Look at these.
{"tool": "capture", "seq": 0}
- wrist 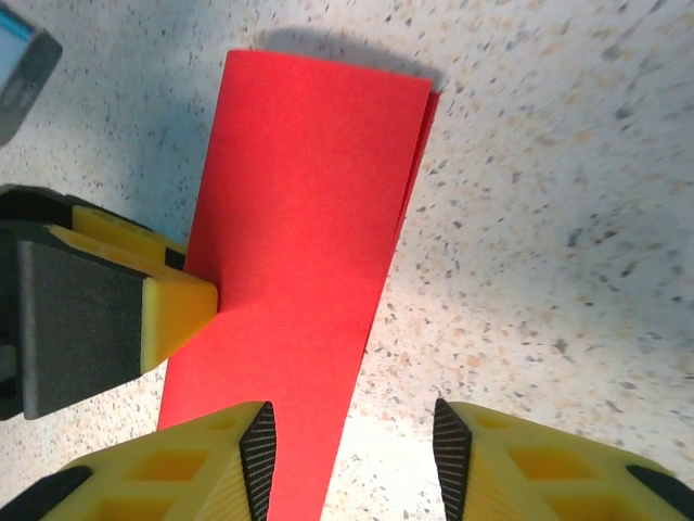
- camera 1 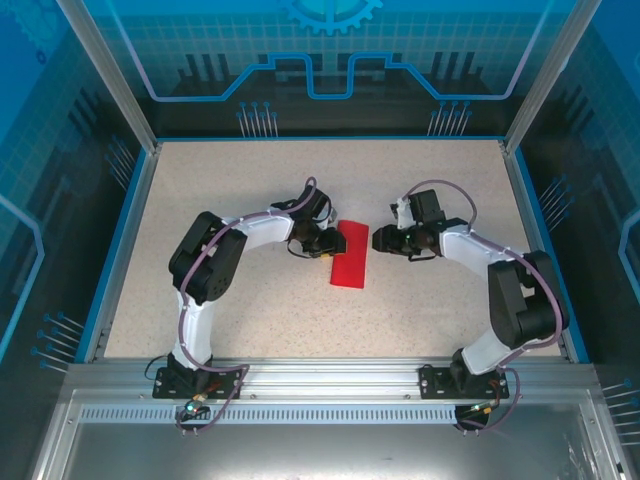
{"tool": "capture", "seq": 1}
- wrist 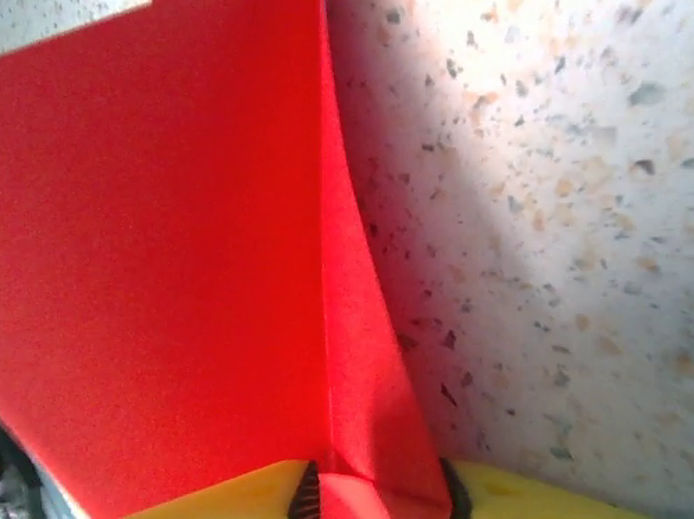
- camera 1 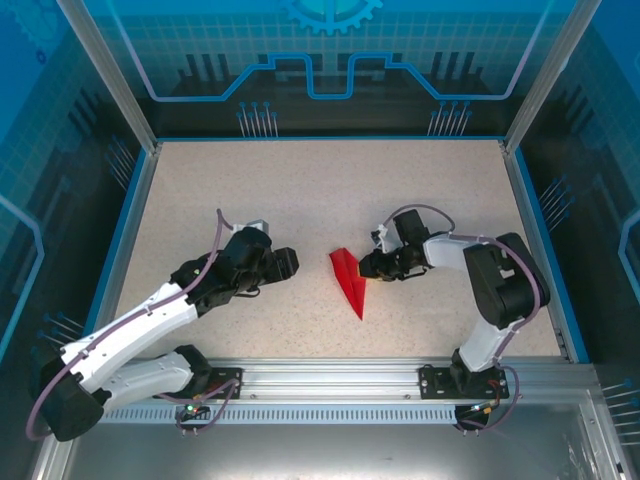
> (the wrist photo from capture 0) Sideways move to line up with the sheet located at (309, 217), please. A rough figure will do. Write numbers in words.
Left: seventeen millimetres.
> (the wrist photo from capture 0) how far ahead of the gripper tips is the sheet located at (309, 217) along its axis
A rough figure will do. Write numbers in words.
Eighty-four millimetres.
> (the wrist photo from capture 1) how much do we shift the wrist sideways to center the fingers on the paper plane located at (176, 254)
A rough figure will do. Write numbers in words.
Left: thirty-six millimetres.
